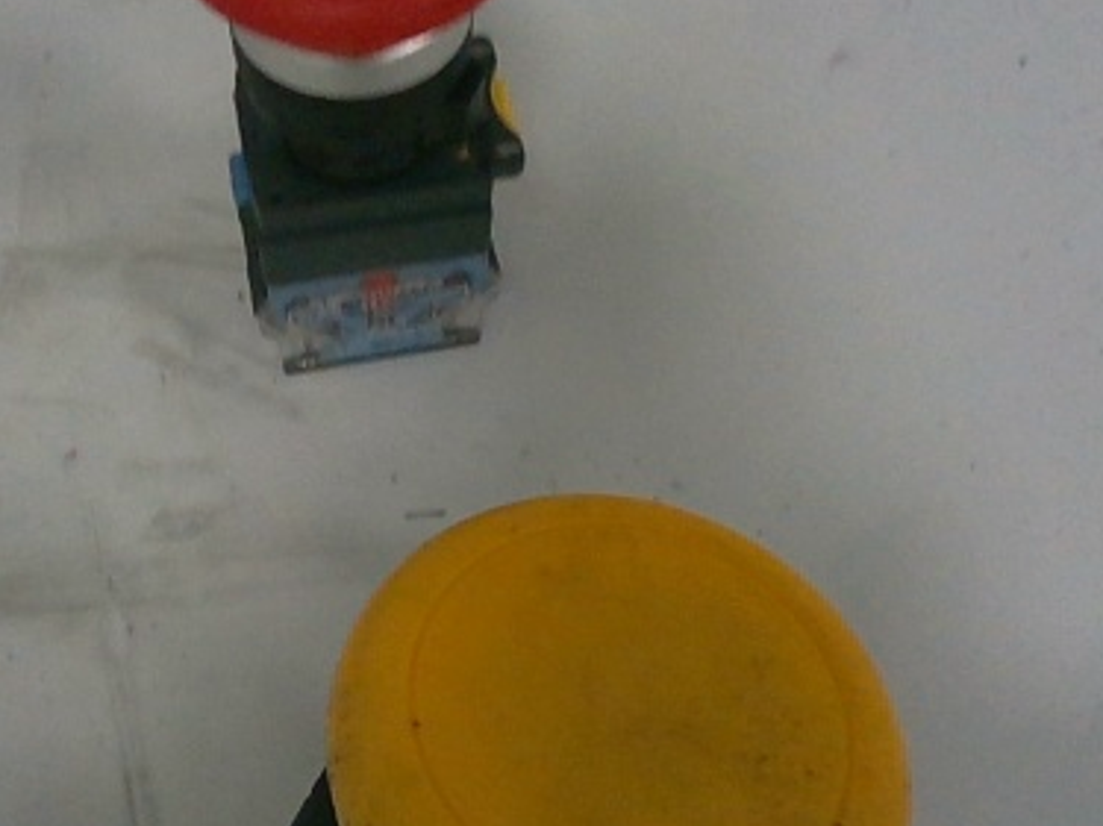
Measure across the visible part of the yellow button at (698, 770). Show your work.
Physical size ≈ 3.6 cm
Opposite edges: (330, 770), (904, 770)
Size in the image = 904 − 330 = 574 px
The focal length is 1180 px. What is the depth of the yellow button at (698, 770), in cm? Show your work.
Depth = focal length × physical size / size in the image = 1180 × 3.6 / 574 = 7.4 cm
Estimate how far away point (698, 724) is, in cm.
7.1
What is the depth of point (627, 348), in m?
0.19
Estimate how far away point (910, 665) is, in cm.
16.9
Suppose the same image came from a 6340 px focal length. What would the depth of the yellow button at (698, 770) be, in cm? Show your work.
Depth = focal length × physical size / size in the image = 6340 × 3.6 / 574 = 39.8 cm
